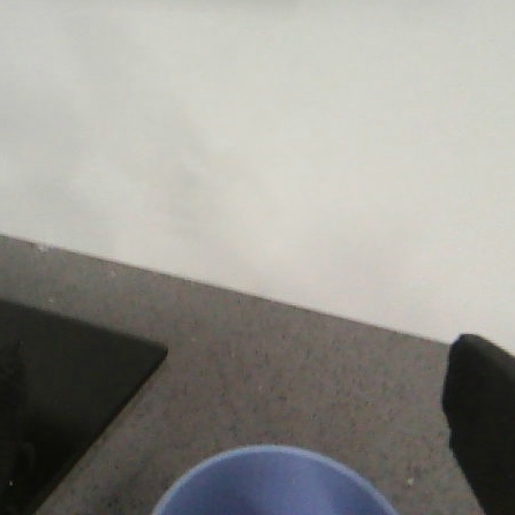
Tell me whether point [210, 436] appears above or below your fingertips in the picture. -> Below.
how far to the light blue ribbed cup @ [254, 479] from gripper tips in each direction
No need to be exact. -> Right: 0 inches; down: 4 inches; forward: 3 inches.
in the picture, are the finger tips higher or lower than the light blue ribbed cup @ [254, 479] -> Higher.
